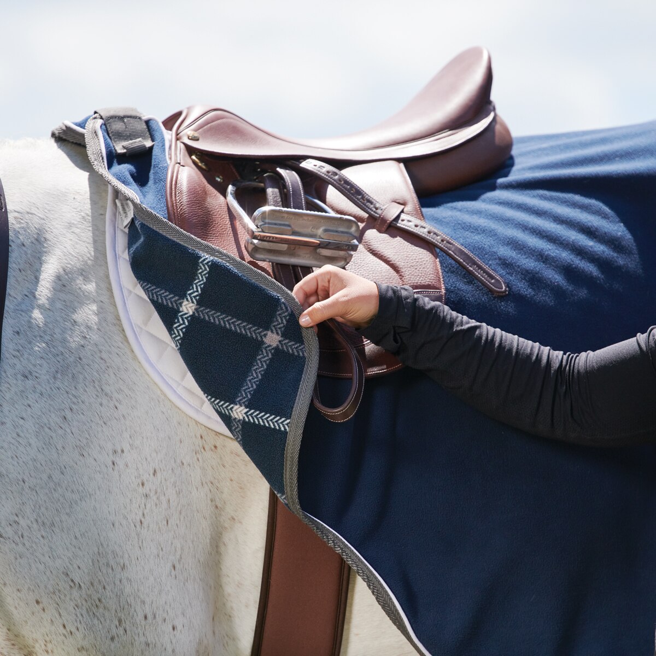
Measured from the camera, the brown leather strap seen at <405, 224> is 148 cm away.
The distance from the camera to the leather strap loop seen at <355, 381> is 134 cm.
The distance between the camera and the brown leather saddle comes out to 149 cm.
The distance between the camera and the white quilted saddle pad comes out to 139 cm.
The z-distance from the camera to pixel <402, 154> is 163 cm.
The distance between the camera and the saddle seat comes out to 170 cm.
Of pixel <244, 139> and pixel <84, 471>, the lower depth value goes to pixel <84, 471>.
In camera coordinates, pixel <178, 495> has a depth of 136 cm.
